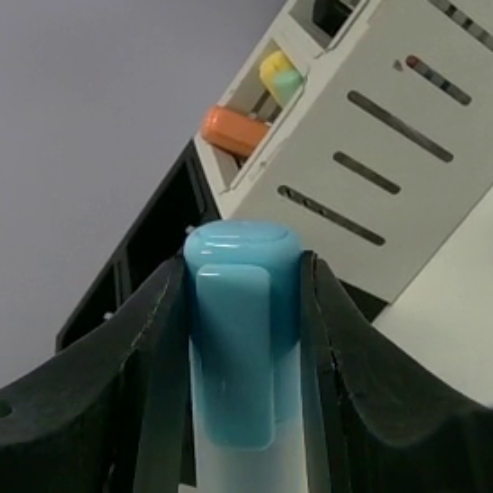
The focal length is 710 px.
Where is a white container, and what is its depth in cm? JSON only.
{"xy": [445, 67], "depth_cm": 36.8}
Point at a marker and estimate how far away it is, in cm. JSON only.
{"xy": [242, 263], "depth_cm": 13.3}
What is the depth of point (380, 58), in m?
0.356
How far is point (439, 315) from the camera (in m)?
0.405
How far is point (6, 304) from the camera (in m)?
0.624
